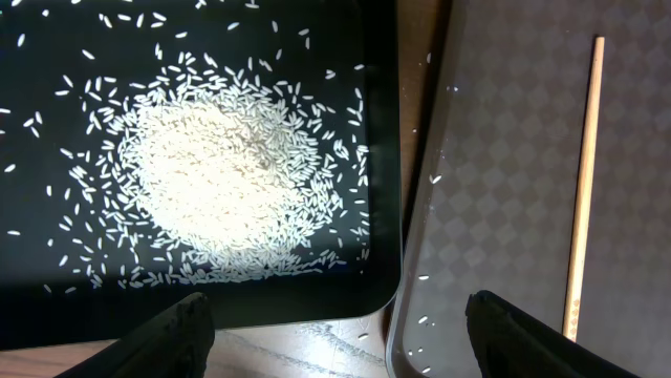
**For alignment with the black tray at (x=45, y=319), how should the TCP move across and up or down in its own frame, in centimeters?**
16.6cm to the left, 7.9cm down

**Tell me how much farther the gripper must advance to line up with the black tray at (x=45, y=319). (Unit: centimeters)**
6.9cm

